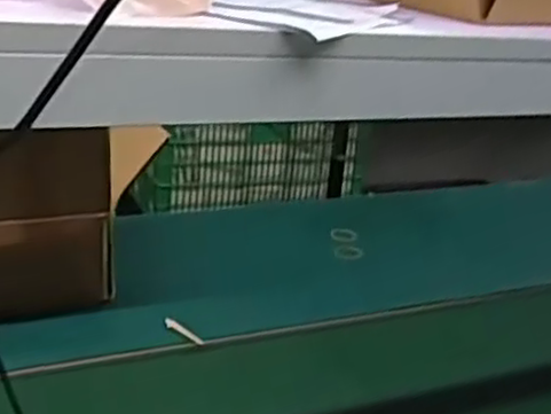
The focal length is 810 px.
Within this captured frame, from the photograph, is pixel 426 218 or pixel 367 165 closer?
pixel 426 218

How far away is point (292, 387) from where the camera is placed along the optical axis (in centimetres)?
97.5

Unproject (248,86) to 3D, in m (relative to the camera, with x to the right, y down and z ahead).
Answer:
(-0.017, -0.072, 0.487)

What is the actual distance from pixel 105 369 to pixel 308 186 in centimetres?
125.9

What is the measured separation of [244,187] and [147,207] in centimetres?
27.2

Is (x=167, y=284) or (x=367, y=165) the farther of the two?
(x=367, y=165)

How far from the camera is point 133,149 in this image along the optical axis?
3.371ft

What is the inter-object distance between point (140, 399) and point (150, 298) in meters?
0.336

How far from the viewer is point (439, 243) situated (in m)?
1.412

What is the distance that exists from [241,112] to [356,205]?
95.1 centimetres

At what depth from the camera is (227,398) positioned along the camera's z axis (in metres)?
0.995

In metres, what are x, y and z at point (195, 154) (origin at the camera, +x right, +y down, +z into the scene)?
(-0.213, -0.141, 2.162)

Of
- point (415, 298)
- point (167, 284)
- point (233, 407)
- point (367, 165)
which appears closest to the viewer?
point (233, 407)

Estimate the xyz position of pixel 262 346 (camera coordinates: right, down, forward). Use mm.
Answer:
(-15, 170, 992)

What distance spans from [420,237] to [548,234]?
0.294m

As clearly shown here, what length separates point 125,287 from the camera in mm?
1339

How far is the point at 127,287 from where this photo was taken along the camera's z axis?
1.338 m

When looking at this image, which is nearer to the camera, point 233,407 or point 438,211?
point 233,407

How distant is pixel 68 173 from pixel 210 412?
0.346 m

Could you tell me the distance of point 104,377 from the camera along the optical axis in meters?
1.020

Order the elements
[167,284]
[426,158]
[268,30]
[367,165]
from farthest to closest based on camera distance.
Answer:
[367,165] → [426,158] → [167,284] → [268,30]

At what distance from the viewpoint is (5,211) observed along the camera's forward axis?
104.8cm

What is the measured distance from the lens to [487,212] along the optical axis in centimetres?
131.5
